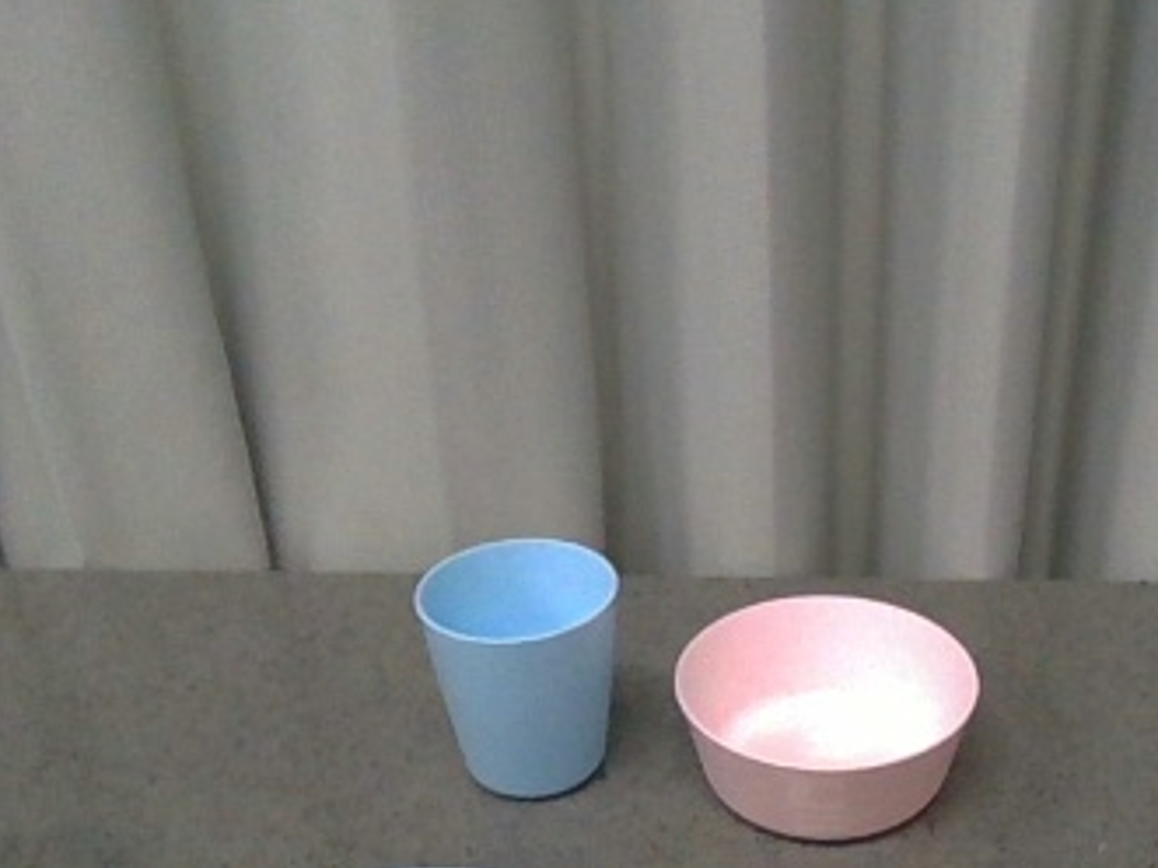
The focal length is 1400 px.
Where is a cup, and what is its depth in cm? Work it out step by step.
Pixel: (505, 593)
Edge pixels: (516, 540), (516, 796)
Apparent size = 796 - 540 = 256 px
Actual size ~ 10.4 cm
Depth = focal length * actual size / apparent size = 1400 * 10.4 / 256 = 56.9 cm
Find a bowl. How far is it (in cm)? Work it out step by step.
Pixel: (823, 705)
Edge pixels: (687, 717), (967, 717)
Apparent size = 967 - 687 = 280 px
Actual size ~ 11.1 cm
Depth = focal length * actual size / apparent size = 1400 * 11.1 / 280 = 55.5 cm
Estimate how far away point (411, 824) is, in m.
0.542
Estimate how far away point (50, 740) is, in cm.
59.2
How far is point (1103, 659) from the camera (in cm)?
64.9
